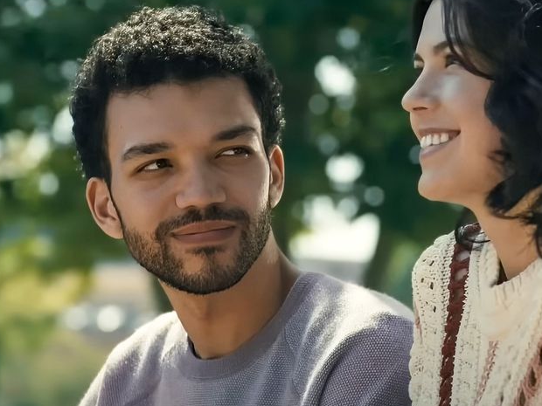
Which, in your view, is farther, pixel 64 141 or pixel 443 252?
pixel 64 141

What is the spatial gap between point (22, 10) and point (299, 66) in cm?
158

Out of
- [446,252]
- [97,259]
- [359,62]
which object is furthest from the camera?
[97,259]

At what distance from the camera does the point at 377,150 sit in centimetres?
804

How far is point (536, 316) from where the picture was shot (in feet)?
7.31

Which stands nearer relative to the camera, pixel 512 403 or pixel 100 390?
pixel 512 403

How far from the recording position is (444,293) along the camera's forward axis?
2763 mm

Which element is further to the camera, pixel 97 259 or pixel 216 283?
pixel 97 259

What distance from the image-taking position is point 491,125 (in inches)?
90.1

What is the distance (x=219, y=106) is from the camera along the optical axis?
9.90 feet

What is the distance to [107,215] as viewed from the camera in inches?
131

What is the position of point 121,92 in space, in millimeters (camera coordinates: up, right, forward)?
(264, -359, 3133)

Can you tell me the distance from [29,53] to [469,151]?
495 cm

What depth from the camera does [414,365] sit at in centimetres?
277

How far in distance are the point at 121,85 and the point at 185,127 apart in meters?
0.25

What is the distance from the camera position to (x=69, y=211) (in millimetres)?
9504

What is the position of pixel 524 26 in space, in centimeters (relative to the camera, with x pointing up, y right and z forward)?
(31, 44, 225)

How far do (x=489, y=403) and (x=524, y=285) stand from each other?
0.24m

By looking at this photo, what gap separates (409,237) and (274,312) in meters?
4.75

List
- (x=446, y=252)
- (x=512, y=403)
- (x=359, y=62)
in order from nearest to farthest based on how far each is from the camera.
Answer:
(x=512, y=403), (x=446, y=252), (x=359, y=62)

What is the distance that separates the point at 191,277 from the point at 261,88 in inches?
19.8

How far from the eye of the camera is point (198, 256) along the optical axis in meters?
2.98

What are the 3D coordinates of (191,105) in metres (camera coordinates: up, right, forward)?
(0.23, -0.18, 3.00)
